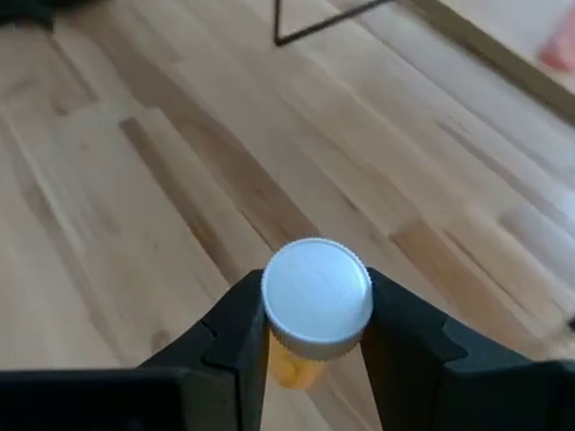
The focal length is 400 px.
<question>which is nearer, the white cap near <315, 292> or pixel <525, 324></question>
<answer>The white cap near <315, 292></answer>
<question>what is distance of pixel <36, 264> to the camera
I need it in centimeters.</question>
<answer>31.3 centimetres</answer>
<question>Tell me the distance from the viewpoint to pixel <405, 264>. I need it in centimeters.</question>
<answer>33.3 centimetres</answer>
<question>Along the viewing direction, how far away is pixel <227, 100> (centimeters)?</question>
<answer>41.7 centimetres</answer>
